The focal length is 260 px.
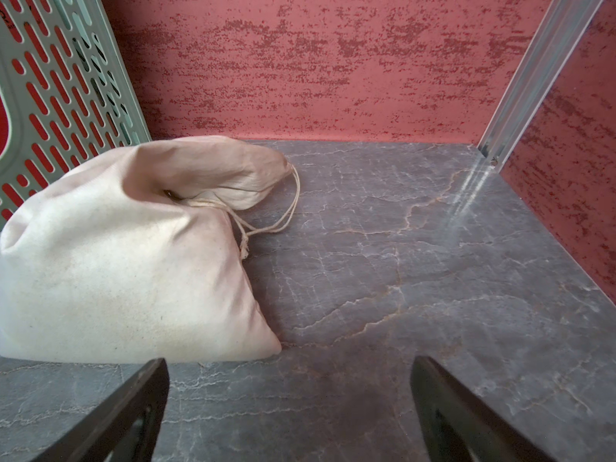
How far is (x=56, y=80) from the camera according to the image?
0.212 metres

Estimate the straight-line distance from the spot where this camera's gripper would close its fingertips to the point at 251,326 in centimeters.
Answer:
7.5

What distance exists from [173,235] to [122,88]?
0.263m

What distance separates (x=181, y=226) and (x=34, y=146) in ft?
0.643

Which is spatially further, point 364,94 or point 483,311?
point 364,94

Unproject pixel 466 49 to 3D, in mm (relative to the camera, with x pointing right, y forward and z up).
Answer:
(212, 366, 229)

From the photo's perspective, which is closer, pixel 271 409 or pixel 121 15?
pixel 271 409

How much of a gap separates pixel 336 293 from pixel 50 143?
0.942ft

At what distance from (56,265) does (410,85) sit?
444 mm

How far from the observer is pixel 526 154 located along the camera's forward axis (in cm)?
40.9

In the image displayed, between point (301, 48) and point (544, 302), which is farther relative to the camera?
point (301, 48)

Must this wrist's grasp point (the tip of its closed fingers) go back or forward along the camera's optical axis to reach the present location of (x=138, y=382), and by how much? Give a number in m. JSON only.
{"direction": "back", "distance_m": 0.021}

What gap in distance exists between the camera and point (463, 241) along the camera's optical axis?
27.9 cm

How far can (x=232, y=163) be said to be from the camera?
18.3 centimetres

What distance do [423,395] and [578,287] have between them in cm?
25.3

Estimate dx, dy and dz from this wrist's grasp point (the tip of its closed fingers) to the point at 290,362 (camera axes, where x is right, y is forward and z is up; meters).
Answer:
(-0.006, 0.092, -0.039)

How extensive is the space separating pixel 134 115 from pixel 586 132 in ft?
1.773

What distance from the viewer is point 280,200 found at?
30.8 cm

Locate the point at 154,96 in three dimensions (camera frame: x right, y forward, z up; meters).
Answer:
(-0.244, 0.386, 0.199)

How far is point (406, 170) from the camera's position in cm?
36.3

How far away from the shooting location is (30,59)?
19.0 centimetres

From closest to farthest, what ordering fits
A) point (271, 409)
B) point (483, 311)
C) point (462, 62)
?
point (271, 409) < point (483, 311) < point (462, 62)

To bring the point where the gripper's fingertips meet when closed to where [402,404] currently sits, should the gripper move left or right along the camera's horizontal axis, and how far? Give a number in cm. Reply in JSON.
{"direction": "right", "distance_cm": 6.8}

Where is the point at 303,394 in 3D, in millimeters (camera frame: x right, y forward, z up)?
(-4, 175, -102)

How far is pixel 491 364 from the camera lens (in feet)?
0.652

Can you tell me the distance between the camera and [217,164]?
0.564ft

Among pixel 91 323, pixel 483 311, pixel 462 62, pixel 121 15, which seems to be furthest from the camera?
pixel 462 62
